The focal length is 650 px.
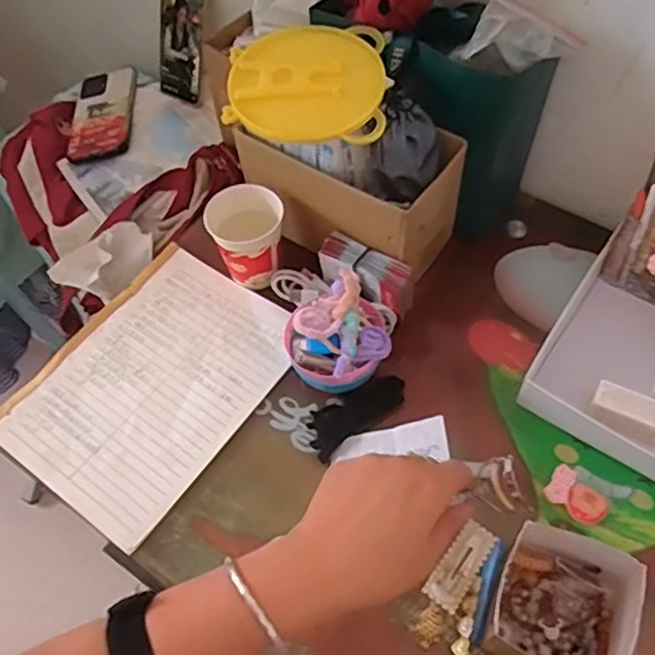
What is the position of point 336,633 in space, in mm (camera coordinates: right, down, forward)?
(7, 232, 494)

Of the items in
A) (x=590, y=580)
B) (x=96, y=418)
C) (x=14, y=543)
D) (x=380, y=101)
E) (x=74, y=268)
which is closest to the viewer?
(x=590, y=580)

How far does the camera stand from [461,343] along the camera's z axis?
2.032 ft

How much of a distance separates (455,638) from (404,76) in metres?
0.498

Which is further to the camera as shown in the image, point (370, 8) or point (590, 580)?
point (370, 8)

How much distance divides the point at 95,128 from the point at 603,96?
1.906 feet

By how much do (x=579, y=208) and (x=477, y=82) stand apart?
0.588 feet

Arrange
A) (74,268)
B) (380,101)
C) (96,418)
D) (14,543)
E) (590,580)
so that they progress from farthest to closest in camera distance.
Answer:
(14,543)
(74,268)
(96,418)
(380,101)
(590,580)

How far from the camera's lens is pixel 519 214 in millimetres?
692

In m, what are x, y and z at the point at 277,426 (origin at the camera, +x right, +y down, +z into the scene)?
(-0.045, 0.088, 0.580)

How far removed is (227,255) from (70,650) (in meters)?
0.366

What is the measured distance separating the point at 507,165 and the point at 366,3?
0.673 feet

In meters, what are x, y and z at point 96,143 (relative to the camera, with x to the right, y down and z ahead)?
(-0.283, -0.225, 0.798)

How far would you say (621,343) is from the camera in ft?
2.020

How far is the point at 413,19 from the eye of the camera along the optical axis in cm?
55.5

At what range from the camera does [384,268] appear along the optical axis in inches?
23.05

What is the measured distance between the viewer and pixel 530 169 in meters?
0.667

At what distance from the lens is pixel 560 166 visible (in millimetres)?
646

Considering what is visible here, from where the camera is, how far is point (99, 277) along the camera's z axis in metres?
0.733

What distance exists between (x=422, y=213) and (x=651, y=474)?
11.10 inches

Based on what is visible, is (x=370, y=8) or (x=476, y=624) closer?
(x=476, y=624)

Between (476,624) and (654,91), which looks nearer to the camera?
(476,624)

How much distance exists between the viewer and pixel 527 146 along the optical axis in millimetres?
640
